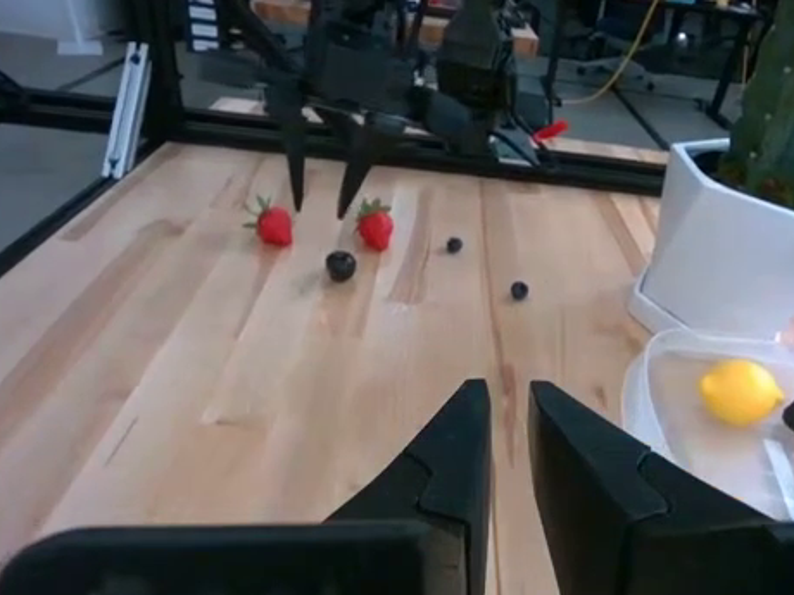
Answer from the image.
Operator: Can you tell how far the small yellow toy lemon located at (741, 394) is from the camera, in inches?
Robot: Roughly 14.6 inches.
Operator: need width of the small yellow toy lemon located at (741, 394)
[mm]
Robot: Roughly 45 millimeters.
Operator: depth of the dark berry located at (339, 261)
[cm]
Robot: Roughly 46.6 centimeters.
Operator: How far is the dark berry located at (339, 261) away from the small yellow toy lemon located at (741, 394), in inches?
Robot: Roughly 12.4 inches.
